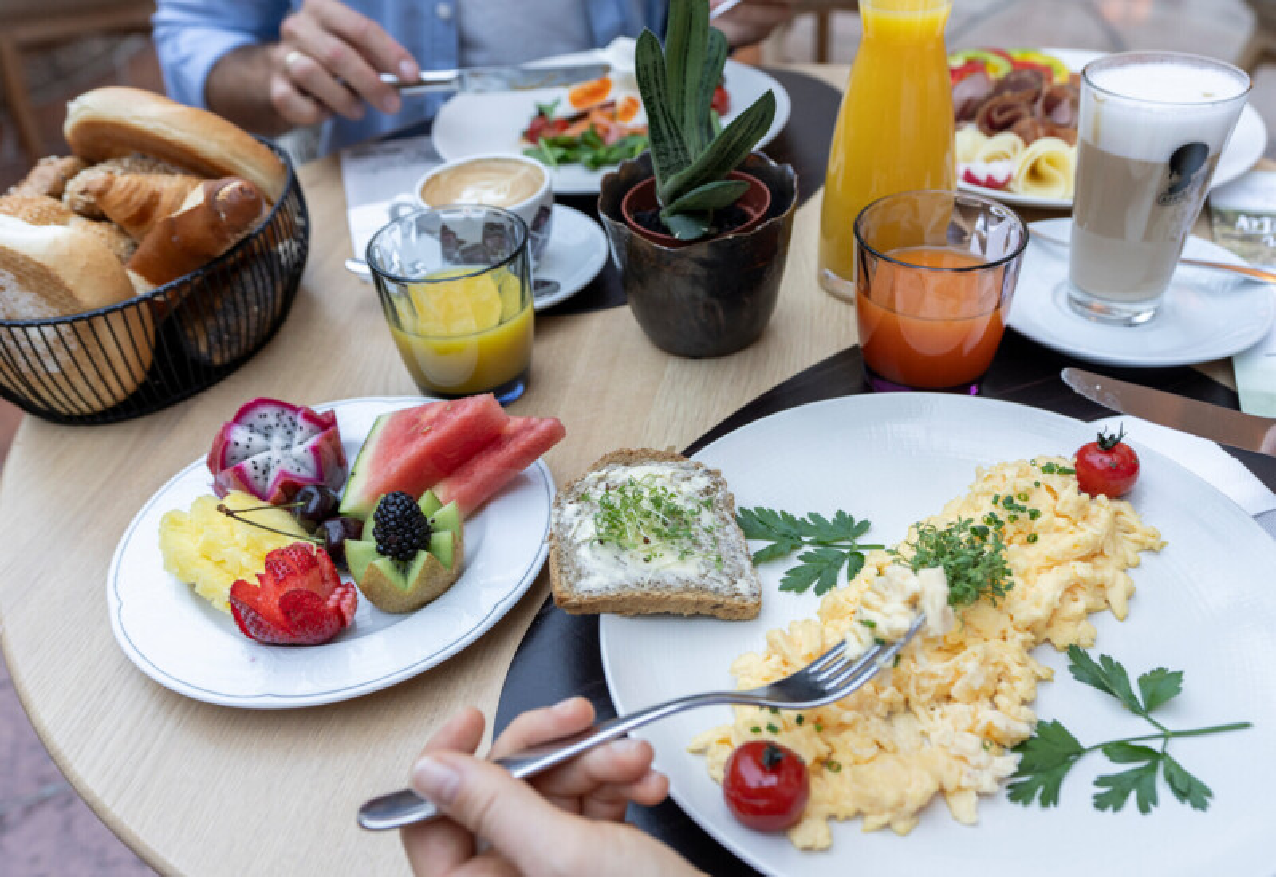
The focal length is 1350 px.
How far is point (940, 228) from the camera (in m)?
0.673
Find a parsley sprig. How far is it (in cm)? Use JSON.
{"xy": [1146, 761], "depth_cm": 47.6}
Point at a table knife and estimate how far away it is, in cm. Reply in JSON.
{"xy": [496, 78], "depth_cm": 90.2}
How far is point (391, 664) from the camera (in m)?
0.516
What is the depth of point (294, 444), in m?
0.621
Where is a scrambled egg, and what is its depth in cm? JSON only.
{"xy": [949, 668], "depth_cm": 49.5}
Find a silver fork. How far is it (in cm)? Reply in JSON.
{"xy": [551, 755], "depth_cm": 44.7}
